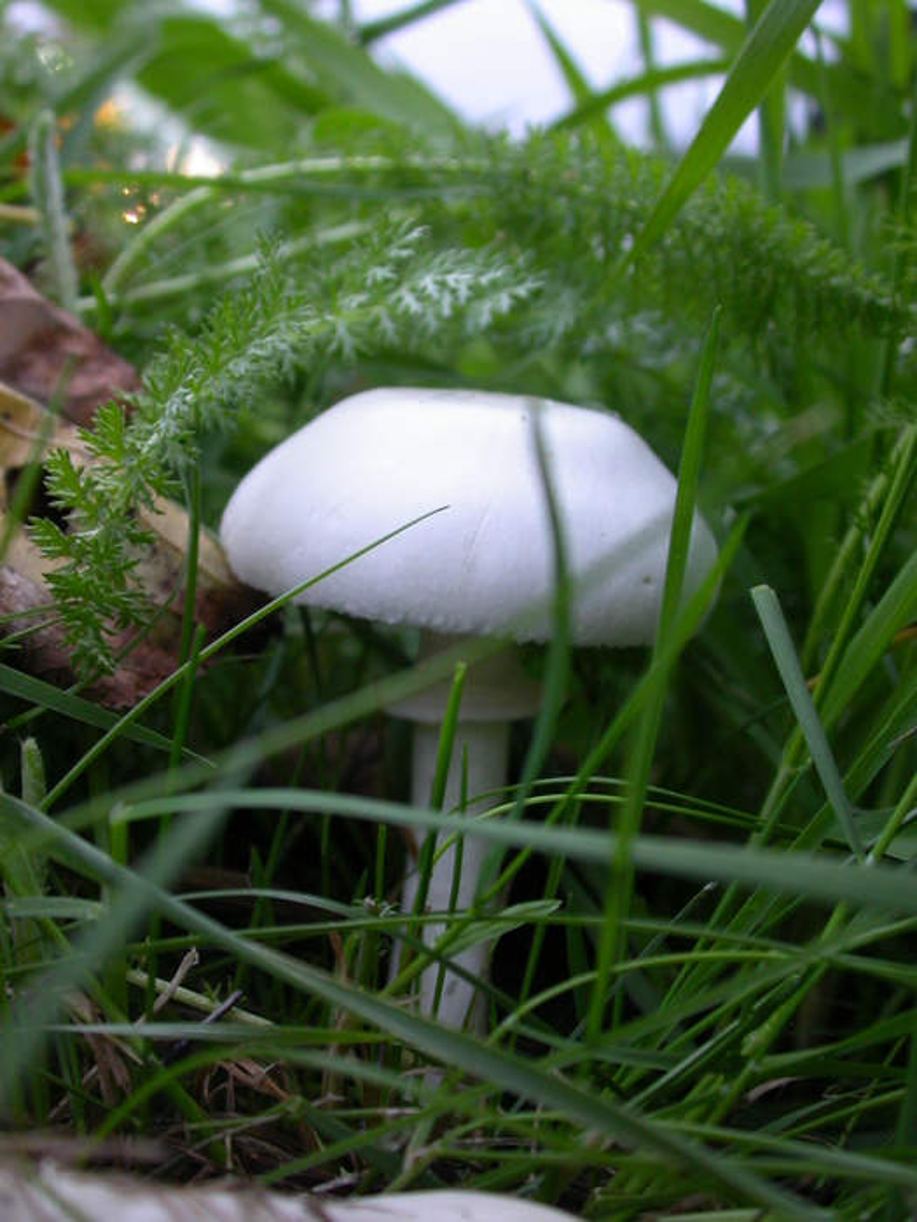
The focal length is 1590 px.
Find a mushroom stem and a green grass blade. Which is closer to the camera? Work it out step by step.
Mushroom stem: pixel (481, 779), depth: about 26.4 cm
Green grass blade: pixel (804, 709), depth: about 18.6 cm
Comparison: 18.6 < 26.4
Closer: green grass blade
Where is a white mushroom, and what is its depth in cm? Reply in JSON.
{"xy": [463, 557], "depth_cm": 21.4}
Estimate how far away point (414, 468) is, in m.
0.220
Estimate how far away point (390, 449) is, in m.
0.224
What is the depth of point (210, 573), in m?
0.243
